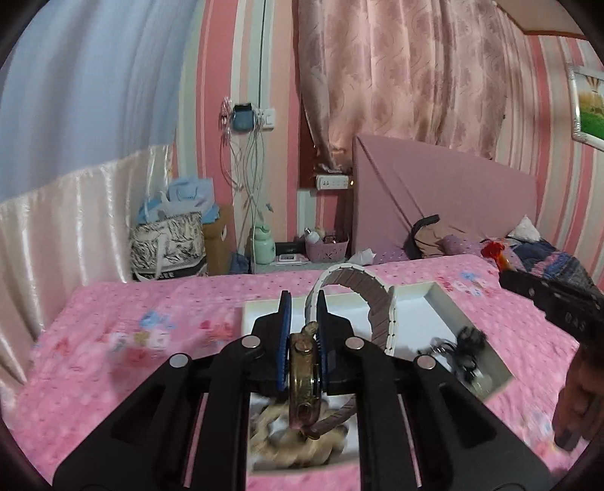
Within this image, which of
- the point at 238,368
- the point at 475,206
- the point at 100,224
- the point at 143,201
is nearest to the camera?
the point at 238,368

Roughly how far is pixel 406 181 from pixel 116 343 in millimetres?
1145

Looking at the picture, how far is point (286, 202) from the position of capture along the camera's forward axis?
104.4 cm

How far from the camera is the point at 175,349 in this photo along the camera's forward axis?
0.258m

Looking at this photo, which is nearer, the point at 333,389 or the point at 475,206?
the point at 333,389

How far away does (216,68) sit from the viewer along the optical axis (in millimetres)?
726

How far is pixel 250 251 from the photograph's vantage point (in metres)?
1.087

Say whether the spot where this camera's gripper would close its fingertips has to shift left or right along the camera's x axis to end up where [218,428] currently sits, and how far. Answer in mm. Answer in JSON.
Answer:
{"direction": "left", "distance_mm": 19}

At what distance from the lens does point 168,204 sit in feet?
2.730

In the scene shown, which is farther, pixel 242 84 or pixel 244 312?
pixel 242 84

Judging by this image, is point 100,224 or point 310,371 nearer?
point 310,371

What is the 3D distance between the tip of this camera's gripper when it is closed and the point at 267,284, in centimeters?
28.4

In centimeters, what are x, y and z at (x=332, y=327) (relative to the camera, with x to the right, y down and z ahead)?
(1.3, 3.5, 8.8)

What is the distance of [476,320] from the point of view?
0.300 meters

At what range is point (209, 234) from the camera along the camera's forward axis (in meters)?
0.752

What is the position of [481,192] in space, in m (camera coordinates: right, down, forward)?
(1.121, -0.299, 1.110)

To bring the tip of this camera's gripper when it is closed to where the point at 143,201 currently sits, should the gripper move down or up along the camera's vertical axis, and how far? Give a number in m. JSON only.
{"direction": "up", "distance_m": 0.171}

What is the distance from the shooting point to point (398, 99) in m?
0.881

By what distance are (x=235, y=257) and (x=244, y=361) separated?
1052 mm

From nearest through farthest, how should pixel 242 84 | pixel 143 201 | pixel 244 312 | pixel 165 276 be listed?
pixel 244 312
pixel 165 276
pixel 143 201
pixel 242 84

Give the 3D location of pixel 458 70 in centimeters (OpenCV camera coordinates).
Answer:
(88.3, -95.5, 81.7)

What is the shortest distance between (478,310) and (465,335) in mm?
115

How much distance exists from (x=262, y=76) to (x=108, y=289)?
91.9cm

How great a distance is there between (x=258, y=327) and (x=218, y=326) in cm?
26.3

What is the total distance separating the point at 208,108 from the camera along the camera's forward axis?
802 mm

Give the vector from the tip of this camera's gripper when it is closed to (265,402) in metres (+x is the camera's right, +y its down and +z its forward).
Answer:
(-0.039, 0.139, 0.074)

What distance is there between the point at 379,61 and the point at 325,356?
117.9cm
